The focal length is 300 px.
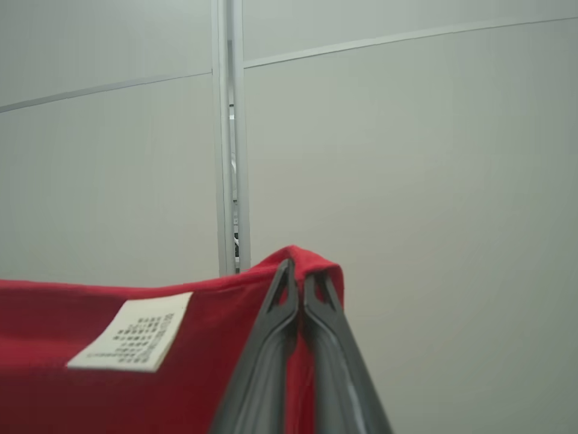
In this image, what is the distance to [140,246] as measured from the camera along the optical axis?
74.6 centimetres

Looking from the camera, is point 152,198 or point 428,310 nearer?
point 428,310

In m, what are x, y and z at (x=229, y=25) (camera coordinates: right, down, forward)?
(-0.147, -0.467, 0.762)

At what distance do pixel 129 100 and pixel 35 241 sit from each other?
0.456 metres

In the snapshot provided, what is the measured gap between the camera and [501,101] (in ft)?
2.049

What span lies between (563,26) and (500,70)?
0.155m

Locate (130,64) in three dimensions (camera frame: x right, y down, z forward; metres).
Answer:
(-0.413, -0.395, 0.807)

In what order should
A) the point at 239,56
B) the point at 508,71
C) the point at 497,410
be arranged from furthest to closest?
the point at 239,56 → the point at 508,71 → the point at 497,410

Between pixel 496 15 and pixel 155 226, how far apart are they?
2.933 ft

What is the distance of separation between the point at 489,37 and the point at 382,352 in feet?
2.341

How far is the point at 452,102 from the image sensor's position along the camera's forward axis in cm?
64.6

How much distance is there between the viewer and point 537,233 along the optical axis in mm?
580

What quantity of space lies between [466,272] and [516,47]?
0.489 metres

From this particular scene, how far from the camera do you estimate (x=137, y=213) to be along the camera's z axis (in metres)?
0.760

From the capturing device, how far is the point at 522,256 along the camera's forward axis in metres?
0.582

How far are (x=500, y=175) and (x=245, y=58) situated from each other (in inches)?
24.87

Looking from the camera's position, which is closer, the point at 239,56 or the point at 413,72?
the point at 413,72

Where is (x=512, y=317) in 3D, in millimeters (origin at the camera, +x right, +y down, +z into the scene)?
(453, 203, 569)

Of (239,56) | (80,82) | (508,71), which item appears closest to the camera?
(508,71)

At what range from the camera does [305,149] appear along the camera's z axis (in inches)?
27.67

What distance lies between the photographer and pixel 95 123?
819mm

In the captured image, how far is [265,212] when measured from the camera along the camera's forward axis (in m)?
0.704

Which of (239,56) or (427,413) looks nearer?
(427,413)
